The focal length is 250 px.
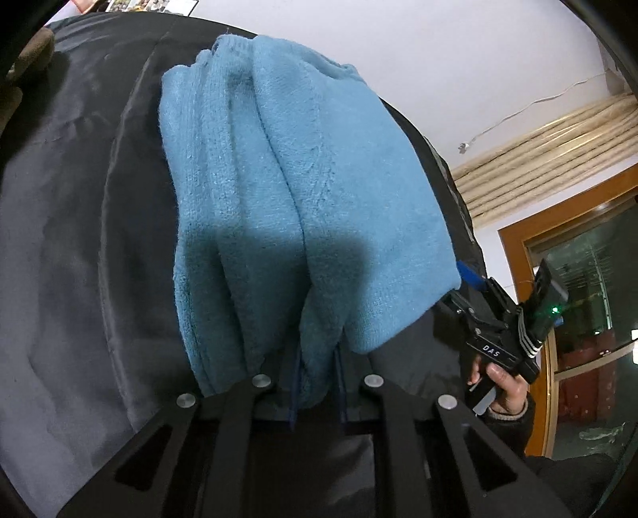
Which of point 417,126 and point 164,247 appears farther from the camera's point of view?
point 417,126

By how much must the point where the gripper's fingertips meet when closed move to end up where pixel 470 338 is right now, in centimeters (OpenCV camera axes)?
(15.6, 3.2, 7.0)

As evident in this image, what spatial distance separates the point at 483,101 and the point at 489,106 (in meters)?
0.049

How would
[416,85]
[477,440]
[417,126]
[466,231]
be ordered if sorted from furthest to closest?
1. [417,126]
2. [416,85]
3. [466,231]
4. [477,440]

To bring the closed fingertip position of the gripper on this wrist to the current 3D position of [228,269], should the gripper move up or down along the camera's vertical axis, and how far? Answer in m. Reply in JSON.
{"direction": "up", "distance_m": 0.036}

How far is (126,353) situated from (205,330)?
46 mm

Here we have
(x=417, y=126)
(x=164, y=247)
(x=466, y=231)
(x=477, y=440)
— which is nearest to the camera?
(x=477, y=440)

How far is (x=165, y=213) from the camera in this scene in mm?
122

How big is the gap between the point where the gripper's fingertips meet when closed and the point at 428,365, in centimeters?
17.2

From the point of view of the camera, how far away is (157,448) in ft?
0.157

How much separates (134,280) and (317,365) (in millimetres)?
102

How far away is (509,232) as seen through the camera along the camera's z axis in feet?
3.281

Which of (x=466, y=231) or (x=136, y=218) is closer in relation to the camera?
(x=136, y=218)

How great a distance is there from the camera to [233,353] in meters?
0.106

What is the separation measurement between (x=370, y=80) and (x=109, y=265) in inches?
42.87

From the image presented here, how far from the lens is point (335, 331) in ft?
0.341

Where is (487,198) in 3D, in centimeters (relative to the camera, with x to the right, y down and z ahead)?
(93.1, -39.2, 102.9)

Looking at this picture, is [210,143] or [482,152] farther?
[482,152]

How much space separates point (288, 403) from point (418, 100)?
1.208 m

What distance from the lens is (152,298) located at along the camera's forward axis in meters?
0.106

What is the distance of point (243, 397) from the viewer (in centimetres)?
7.0

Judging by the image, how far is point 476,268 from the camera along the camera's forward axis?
509mm

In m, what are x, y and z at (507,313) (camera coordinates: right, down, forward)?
(0.231, 0.051, 0.223)

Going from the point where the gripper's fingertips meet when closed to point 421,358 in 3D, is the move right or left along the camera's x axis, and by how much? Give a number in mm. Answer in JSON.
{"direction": "right", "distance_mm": 112}

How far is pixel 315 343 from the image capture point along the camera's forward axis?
10.3cm

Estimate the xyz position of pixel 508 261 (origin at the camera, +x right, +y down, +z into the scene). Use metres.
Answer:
(1.031, -0.055, 0.997)

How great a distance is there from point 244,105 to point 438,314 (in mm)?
299
